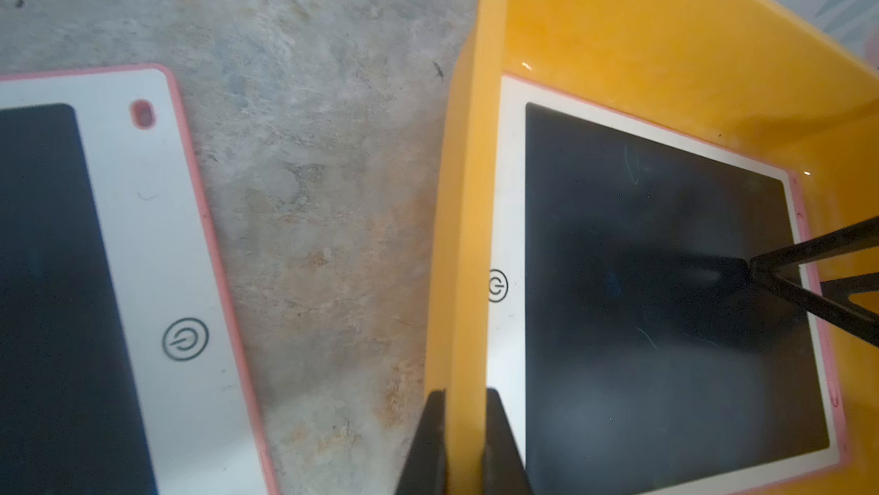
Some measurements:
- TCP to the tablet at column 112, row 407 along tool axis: 0.8 centimeters
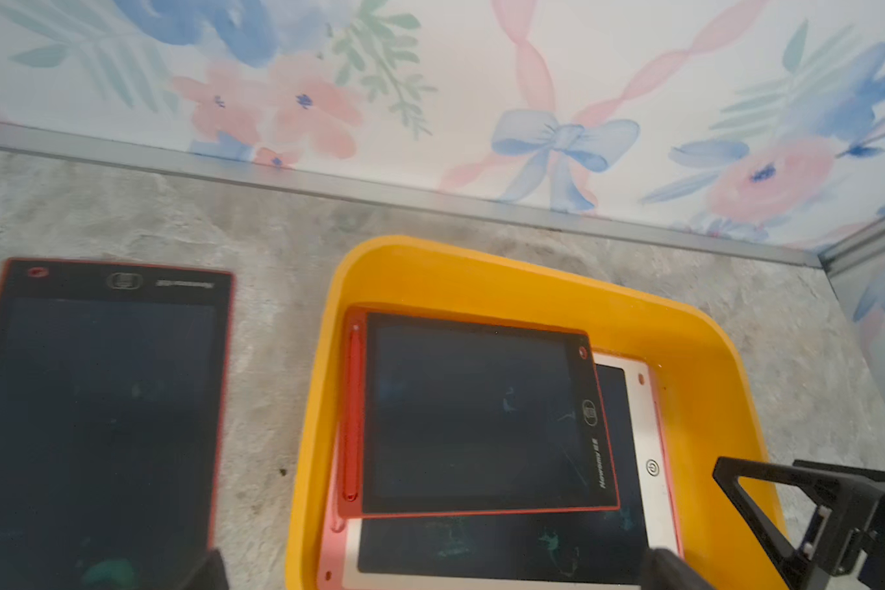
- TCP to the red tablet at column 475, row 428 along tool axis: 20.6 centimeters
